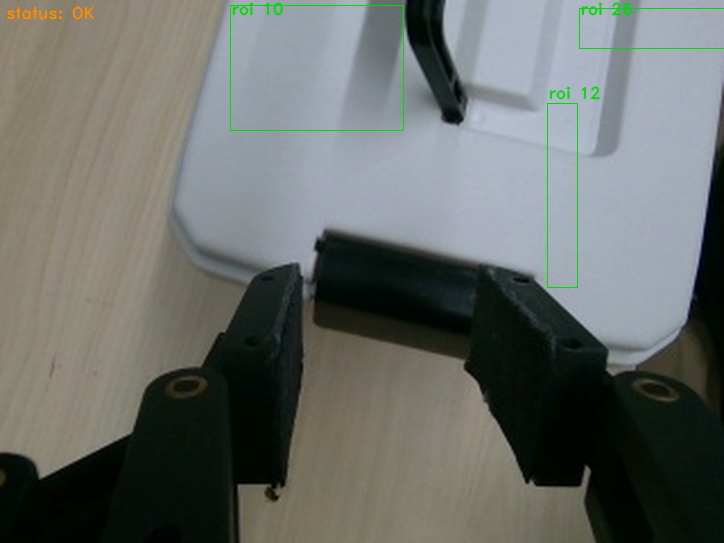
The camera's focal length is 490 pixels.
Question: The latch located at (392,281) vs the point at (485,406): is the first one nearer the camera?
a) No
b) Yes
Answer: b

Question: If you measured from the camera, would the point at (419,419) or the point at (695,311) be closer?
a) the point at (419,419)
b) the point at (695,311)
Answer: a

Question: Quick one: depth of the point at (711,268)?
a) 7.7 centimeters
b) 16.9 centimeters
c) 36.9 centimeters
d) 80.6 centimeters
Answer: c

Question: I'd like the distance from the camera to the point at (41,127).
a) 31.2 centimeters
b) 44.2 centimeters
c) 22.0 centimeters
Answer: a

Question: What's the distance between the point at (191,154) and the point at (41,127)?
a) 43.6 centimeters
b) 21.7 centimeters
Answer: b

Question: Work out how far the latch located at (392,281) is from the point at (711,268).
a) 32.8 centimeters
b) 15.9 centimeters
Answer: a

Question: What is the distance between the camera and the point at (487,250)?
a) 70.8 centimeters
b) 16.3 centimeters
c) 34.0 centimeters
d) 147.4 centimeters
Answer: b

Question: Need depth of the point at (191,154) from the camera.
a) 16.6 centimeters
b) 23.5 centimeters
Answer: a

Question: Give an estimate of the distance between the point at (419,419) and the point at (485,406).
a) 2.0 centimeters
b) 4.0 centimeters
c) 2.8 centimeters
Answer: b

